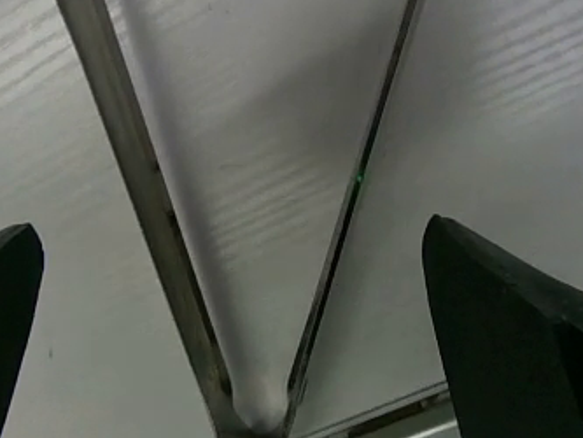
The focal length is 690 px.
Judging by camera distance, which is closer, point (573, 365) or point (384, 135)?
point (573, 365)

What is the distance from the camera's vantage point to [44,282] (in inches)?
9.07

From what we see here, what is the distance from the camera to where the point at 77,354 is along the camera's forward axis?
24.0 cm

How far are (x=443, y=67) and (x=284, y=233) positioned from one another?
2.67 inches

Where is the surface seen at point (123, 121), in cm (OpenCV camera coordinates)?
(-5.0, -2.9, 20.4)

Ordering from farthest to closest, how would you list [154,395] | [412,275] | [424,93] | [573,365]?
[154,395]
[412,275]
[424,93]
[573,365]

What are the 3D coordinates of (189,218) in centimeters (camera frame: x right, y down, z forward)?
(-3.1, 0.0, 21.4)

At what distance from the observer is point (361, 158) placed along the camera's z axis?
20.0 cm

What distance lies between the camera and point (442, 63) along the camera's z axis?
186 mm

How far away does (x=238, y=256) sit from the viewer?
0.713 ft

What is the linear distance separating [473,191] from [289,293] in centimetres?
6.4

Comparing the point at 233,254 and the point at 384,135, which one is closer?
the point at 384,135

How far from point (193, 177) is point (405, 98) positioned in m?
0.067

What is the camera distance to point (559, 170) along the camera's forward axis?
0.194 meters

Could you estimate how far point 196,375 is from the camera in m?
0.237

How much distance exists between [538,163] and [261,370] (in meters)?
0.109

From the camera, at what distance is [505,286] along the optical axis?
107 millimetres

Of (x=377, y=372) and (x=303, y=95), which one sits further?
(x=377, y=372)

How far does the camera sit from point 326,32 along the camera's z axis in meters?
0.186

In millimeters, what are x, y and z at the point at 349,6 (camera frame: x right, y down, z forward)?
(16, -57, 183)

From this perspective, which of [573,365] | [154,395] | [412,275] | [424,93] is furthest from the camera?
[154,395]

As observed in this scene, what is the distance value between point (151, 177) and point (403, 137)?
7.7 centimetres
